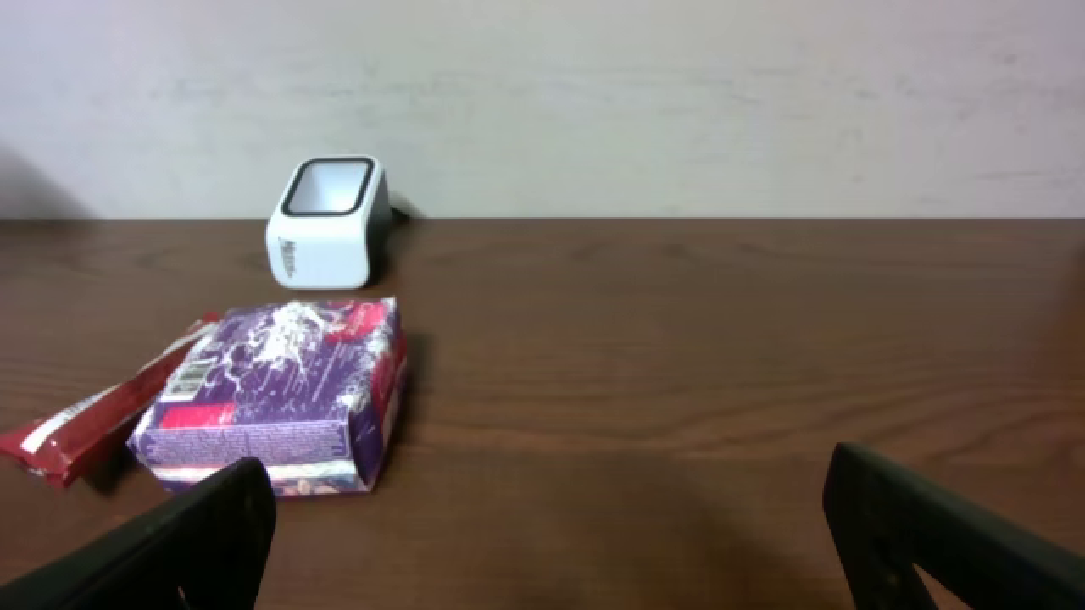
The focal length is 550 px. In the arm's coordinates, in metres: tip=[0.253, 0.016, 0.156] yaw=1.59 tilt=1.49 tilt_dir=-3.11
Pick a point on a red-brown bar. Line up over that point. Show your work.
Red-brown bar: pixel (104, 415)
Where the gripper would land: below the image
Offset right in the image ≈ -0.252 m
Offset up in the image ≈ 0.170 m
Image right, in the arm's axes = (cos(yaw), sin(yaw)) = (cos(1.59), sin(1.59)) = (-0.019, 1.000)
Image up, in the arm's axes = (-sin(yaw), cos(yaw)) = (-1.000, -0.019)
Move = offset right × image right + offset up × image up = -0.252 × (-0.019, 1.000) + 0.170 × (-1.000, -0.019) = (-0.165, -0.255) m
Goal = tip + move = (0.253, 0.016) + (-0.165, -0.255) = (0.088, -0.239) m
Length of the move = √((-0.165)² + (-0.255)²) = 0.304 m
Lined up already (within 0.02 m)? 0.304 ≥ 0.02, so no
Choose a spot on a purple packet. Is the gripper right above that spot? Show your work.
Purple packet: pixel (280, 399)
Where the gripper would land: below the image
Offset right in the image ≈ -0.135 m
Offset up in the image ≈ 0.151 m
Image right, in the arm's axes = (cos(yaw), sin(yaw)) = (cos(1.59), sin(1.59)) = (-0.019, 1.000)
Image up, in the arm's axes = (-sin(yaw), cos(yaw)) = (-1.000, -0.019)
Move = offset right × image right + offset up × image up = -0.135 × (-0.019, 1.000) + 0.151 × (-1.000, -0.019) = (-0.148, -0.138) m
Goal = tip + move = (0.253, 0.016) + (-0.148, -0.138) = (0.105, -0.122) m
Length of the move = √((-0.148)² + (-0.138)²) = 0.202 m
Lined up (within 0.02 m)? 0.202 ≥ 0.02, so no
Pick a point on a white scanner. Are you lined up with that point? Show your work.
White scanner: pixel (328, 221)
Where the gripper would land: below the image
Offset right in the image ≈ -0.182 m
Offset up in the image ≈ 0.366 m
Image right, in the arm's axes = (cos(yaw), sin(yaw)) = (cos(1.59), sin(1.59)) = (-0.019, 1.000)
Image up, in the arm's axes = (-sin(yaw), cos(yaw)) = (-1.000, -0.019)
Move = offset right × image right + offset up × image up = -0.182 × (-0.019, 1.000) + 0.366 × (-1.000, -0.019) = (-0.363, -0.189) m
Goal = tip + move = (0.253, 0.016) + (-0.363, -0.189) = (-0.110, -0.173) m
Length of the move = √((-0.363)² + (-0.189)²) = 0.409 m
Lined up (within 0.02 m)? 0.409 ≥ 0.02, so no
